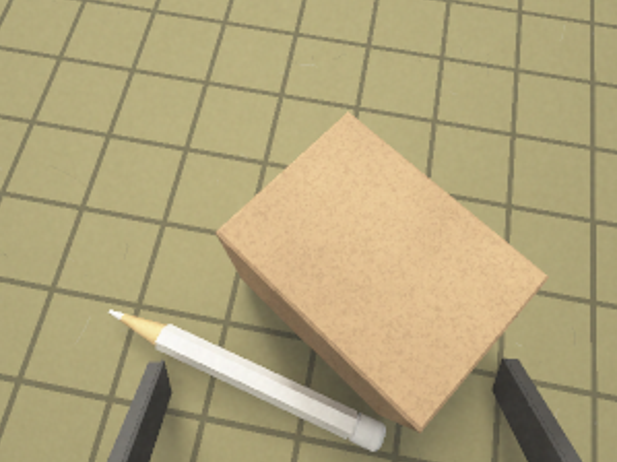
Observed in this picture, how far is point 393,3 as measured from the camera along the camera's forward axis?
180 mm

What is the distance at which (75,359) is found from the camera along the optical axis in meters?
0.13

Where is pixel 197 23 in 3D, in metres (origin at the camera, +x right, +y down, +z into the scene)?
(-0.045, -0.083, 0.174)

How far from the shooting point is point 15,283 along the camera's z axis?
136mm

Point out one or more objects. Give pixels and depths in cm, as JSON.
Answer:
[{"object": "pencil", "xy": [261, 382], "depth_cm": 12.0}, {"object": "box", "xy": [380, 271], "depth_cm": 9.1}]

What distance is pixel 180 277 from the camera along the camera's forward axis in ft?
0.45

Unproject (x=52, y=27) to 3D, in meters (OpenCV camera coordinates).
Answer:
(-0.103, -0.081, 0.172)

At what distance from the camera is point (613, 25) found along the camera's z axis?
0.18 meters

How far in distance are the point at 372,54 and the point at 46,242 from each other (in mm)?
139

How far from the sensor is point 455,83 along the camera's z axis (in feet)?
0.55

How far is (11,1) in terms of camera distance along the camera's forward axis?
0.18 metres

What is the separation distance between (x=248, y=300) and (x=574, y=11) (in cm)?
17.8

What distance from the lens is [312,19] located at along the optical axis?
0.18 meters
